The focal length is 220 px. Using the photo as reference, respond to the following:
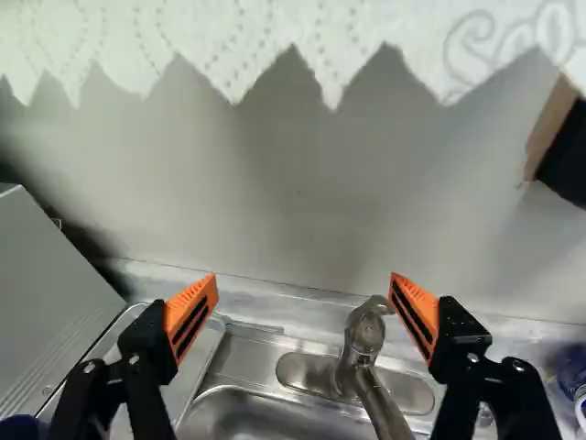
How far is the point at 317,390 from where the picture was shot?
361 mm

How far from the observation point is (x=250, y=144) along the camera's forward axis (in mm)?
260

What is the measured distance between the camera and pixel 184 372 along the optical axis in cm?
39.2

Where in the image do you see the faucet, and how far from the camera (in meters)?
(363, 344), 0.259 meters

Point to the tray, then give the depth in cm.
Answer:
(197, 357), 41.0 cm

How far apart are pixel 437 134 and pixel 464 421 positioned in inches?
8.91

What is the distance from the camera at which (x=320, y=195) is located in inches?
11.22

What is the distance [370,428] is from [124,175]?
0.544m

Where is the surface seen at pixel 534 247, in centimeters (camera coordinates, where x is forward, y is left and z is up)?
(27.3, -29.6, -2.3)

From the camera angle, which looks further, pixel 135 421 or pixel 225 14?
pixel 225 14

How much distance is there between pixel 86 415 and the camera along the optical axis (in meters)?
0.082

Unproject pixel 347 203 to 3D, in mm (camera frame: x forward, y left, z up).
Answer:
(284, -59, 34)

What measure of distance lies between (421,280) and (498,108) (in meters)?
0.244

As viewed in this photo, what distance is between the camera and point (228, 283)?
430mm

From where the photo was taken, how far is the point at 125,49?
220mm

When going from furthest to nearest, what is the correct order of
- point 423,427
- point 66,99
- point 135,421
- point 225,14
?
point 423,427 → point 66,99 → point 225,14 → point 135,421

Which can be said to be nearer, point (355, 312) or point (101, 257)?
point (355, 312)

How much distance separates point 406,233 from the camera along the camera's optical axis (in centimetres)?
29.6

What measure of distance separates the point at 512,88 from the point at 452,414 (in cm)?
24.9
